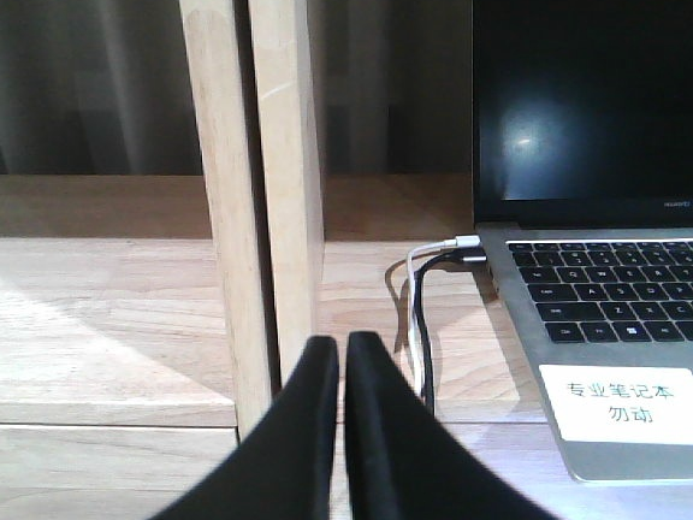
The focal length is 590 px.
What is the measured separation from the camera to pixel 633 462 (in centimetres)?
27.7

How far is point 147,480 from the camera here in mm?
355

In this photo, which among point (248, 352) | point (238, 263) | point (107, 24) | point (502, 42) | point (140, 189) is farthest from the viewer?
point (107, 24)

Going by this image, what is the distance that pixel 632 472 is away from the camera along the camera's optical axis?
0.273m

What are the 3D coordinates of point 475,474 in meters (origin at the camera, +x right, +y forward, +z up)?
(0.015, 0.072, -0.025)

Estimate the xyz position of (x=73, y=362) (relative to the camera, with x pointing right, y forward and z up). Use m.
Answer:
(-0.157, 0.348, -0.059)

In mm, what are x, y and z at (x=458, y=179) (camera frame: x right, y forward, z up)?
(106, 558, 76)

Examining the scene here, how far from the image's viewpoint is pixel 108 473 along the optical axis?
1.154ft

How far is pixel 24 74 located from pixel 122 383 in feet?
1.437

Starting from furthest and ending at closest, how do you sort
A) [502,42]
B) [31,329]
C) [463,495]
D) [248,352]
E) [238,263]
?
[502,42], [31,329], [248,352], [238,263], [463,495]

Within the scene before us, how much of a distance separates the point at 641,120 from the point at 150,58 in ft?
1.521

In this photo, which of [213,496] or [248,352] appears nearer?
[213,496]

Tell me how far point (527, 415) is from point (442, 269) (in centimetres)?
13.5

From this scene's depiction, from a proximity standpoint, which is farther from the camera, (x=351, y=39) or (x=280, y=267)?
(x=351, y=39)

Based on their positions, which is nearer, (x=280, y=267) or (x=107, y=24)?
(x=280, y=267)

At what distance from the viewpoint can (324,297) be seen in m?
0.402

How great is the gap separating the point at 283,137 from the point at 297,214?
0.122 feet

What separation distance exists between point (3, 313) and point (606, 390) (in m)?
0.366

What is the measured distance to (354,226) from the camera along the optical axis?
0.485m

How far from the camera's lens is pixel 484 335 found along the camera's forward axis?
0.368 metres

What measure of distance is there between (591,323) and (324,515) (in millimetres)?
329

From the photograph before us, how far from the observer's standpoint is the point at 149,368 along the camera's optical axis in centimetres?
34.1

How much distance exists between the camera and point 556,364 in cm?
32.9
